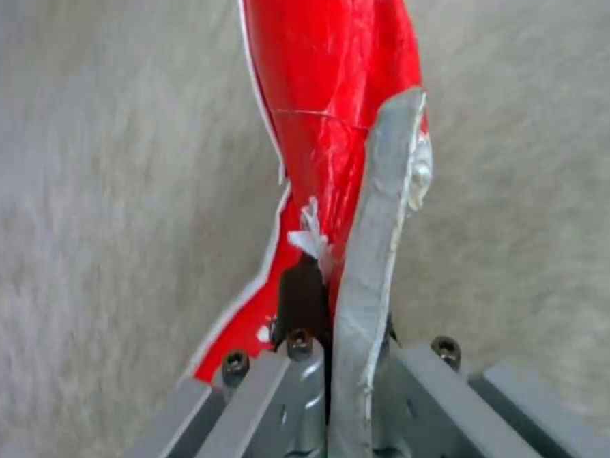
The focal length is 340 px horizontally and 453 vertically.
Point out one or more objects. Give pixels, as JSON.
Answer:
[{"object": "red snack packet", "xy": [333, 81]}]

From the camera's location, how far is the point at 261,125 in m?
0.173

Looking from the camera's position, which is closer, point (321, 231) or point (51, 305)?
point (321, 231)

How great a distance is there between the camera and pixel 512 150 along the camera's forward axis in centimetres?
16.7

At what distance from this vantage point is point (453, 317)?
0.502ft

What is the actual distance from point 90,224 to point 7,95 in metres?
0.079

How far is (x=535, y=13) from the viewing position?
18.0 centimetres

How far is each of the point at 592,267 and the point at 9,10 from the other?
1.073ft

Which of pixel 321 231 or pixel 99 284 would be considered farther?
pixel 99 284

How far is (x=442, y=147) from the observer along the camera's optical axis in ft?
0.553

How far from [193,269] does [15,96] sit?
5.09 inches

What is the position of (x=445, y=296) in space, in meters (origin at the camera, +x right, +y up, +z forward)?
(0.064, -0.023, 0.155)

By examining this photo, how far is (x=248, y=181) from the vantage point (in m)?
0.168

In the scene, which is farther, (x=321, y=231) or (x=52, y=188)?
(x=52, y=188)

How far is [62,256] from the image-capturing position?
0.539 ft

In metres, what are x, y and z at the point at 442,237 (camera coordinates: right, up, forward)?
(0.065, -0.003, 0.161)

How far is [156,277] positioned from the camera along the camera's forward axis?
0.161 m
